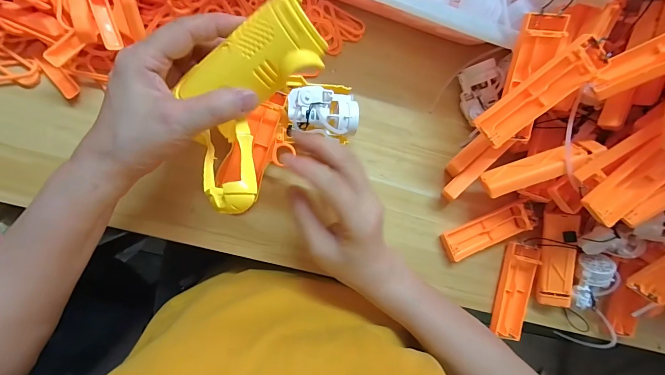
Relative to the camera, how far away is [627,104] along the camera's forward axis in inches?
12.10

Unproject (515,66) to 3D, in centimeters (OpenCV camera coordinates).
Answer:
(16.4, -10.8, 30.1)

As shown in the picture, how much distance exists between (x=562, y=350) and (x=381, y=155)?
3.955 feet

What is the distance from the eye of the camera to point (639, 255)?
0.37 meters

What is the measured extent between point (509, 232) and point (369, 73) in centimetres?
24.5

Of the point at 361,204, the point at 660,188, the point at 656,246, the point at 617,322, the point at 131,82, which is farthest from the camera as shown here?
the point at 617,322

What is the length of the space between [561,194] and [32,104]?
550 mm

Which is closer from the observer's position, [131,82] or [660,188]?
[131,82]

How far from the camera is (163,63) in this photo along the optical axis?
225mm

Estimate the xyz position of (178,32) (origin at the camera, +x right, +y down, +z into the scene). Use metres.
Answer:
(-0.103, -0.103, 0.224)

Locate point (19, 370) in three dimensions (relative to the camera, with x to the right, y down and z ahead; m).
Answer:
(-0.241, 0.141, 0.258)

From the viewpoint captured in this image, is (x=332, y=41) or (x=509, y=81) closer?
(x=509, y=81)

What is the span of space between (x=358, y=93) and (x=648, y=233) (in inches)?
12.65

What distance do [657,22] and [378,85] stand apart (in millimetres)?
246

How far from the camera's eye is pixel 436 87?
38.7 centimetres

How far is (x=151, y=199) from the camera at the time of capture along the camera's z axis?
335 millimetres

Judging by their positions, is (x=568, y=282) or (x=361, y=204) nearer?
(x=361, y=204)

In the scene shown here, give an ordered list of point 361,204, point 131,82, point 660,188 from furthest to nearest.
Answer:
point 660,188
point 361,204
point 131,82

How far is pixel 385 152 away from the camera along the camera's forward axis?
372mm

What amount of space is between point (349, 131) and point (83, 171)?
0.705 ft

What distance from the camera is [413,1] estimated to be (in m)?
0.31

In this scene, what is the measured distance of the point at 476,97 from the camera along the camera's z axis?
1.229ft

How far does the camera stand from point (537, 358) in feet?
4.01
